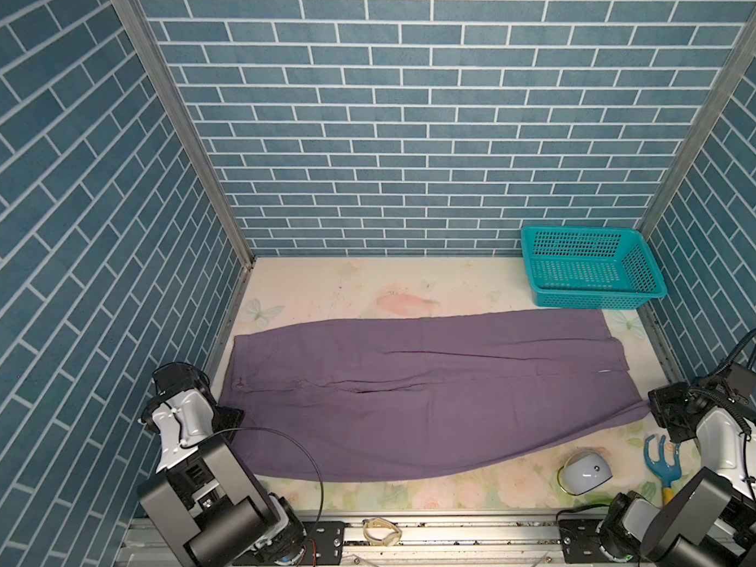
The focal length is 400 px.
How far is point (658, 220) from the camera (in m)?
1.134
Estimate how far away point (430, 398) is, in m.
0.928
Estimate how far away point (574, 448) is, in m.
0.872
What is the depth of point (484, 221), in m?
1.166
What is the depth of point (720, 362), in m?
0.685
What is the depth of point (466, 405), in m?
0.929
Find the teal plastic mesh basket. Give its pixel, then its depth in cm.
(564, 267), 121.7 cm
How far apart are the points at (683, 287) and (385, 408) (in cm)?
80.6
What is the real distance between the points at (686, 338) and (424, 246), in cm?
75.3
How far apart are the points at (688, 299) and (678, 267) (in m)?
0.094
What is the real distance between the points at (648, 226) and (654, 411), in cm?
60.0
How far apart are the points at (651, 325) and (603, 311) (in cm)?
16.4
